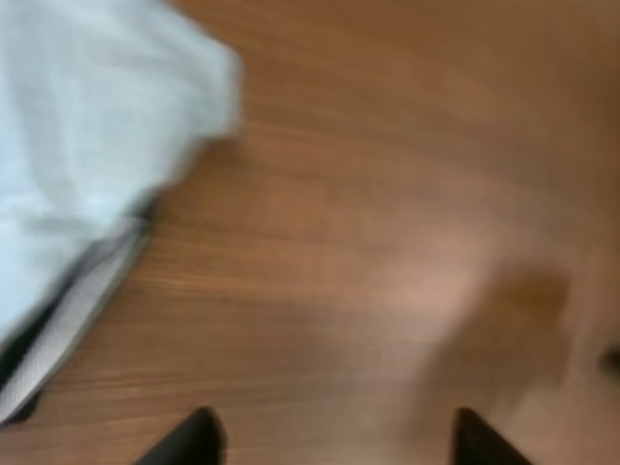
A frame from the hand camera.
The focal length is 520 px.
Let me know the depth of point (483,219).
The range from the camera to point (483,219) is 53.1 cm.
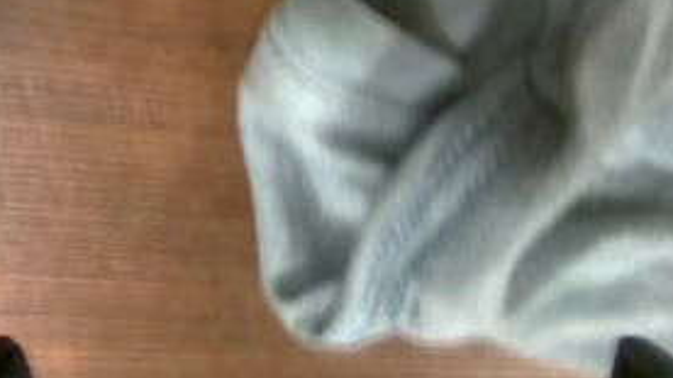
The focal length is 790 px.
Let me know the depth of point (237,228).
The range from the camera to point (237,228) is 15.1 cm.
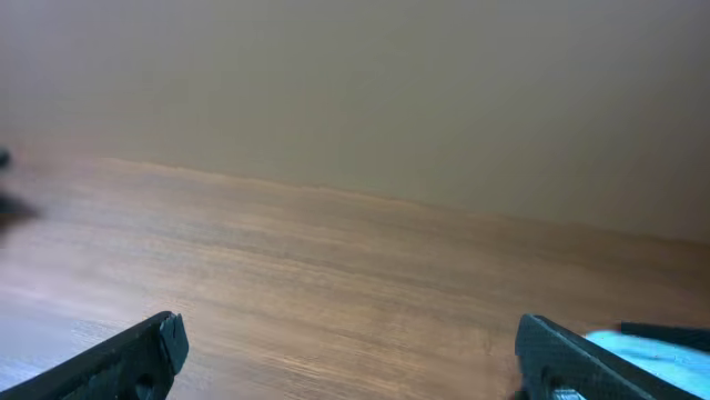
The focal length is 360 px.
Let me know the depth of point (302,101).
The range from the camera to point (302,101) is 58.8 cm.
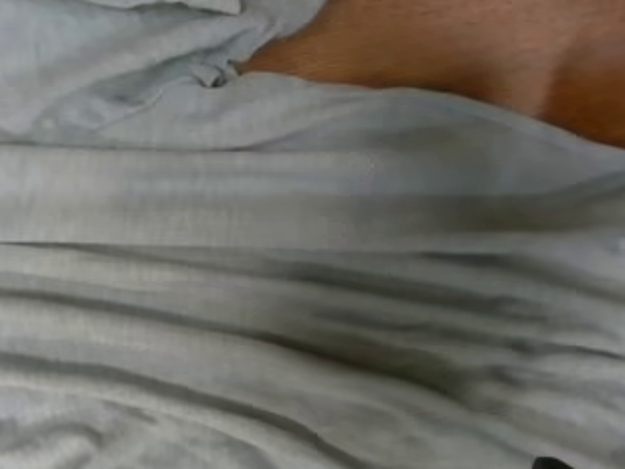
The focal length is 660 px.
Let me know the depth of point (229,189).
The range from the camera to point (229,189) is 27.6 cm.
